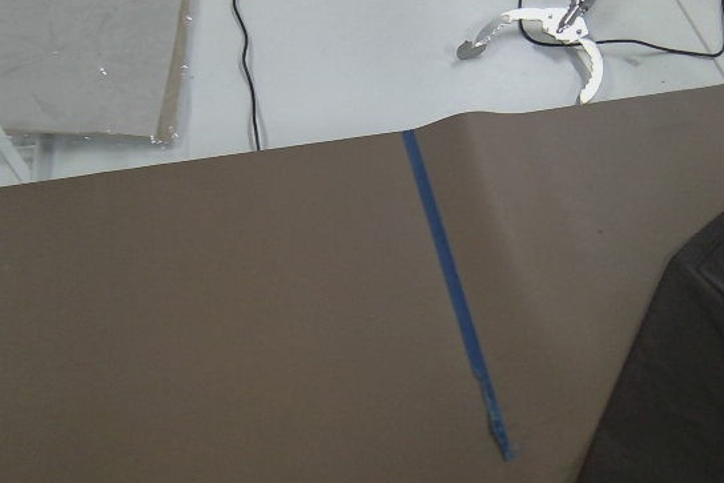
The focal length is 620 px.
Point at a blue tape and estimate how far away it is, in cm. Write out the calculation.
Pixel: (417, 161)
Opposite edges: (407, 132), (507, 459)
Span in pixels = √((507 − 407)² + (459 − 132)²) = 342 px
Physical span ≈ 25.4 cm
Depth = focal length × physical span ÷ span in pixels = 620 × 25.4 ÷ 342 = 46.0 cm
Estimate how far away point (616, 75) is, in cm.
67.6
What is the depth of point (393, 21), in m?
0.688
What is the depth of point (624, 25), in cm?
71.1
